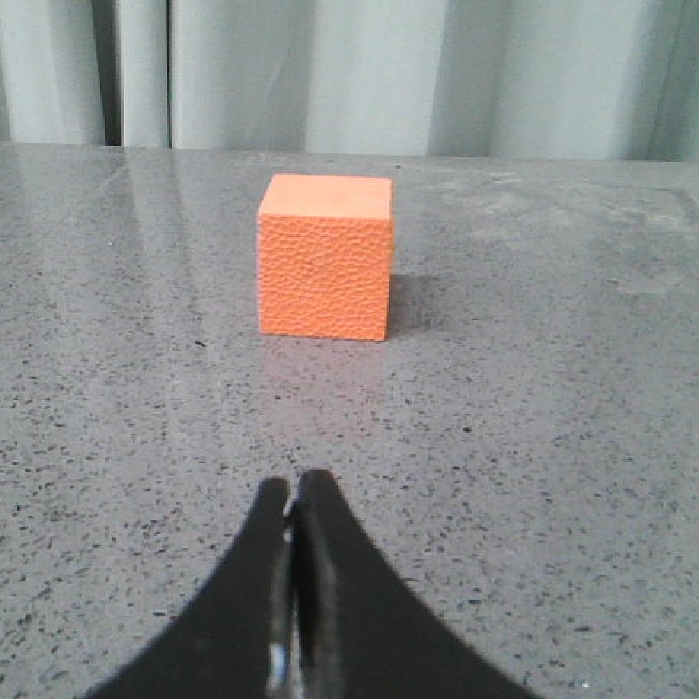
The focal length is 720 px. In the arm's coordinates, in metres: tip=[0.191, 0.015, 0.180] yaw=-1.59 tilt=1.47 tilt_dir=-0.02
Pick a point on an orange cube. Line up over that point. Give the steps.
Orange cube: pixel (325, 226)
Going straight down, the gripper lands: below the picture
Error right in the picture ≈ 0.009 m
Error up in the picture ≈ 0.205 m
Picture right, in the arm's axes = (cos(yaw), sin(yaw)) = (cos(-1.59), sin(-1.59)) = (-0.019, -1.000)
Picture up, in the arm's axes = (-sin(yaw), cos(yaw)) = (1.000, -0.019)
Move = error right × picture right + error up × picture up = 0.009 × (-0.019, -1.000) + 0.205 × (1.000, -0.019) = (0.205, -0.013) m
Goal = tip + move = (0.191, 0.015) + (0.205, -0.013) = (0.396, 0.002) m
Distance to move = √(0.205² + (-0.013)²) = 0.205 m
Lined up to begin with (within 0.02 m)? 0.205 ≥ 0.02, so no
